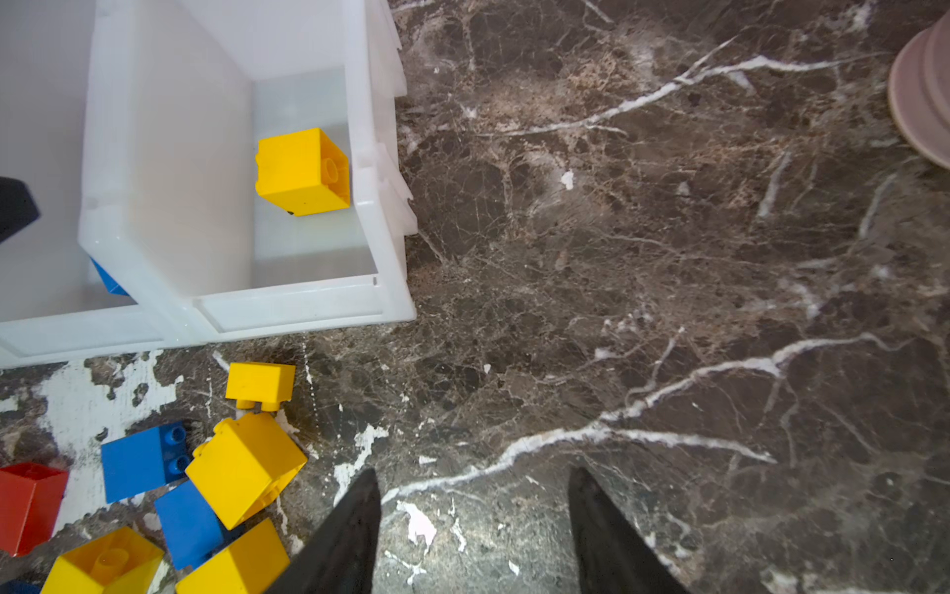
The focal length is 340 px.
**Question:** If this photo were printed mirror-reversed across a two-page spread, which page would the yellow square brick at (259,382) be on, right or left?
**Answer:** right

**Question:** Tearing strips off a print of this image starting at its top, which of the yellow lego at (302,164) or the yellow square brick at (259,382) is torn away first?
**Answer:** the yellow lego

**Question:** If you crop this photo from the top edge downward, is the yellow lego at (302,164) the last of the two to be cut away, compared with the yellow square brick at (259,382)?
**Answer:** no

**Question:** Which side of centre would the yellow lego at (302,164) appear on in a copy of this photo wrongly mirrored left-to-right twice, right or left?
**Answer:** left

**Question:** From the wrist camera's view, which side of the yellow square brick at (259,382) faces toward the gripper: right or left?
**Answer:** right

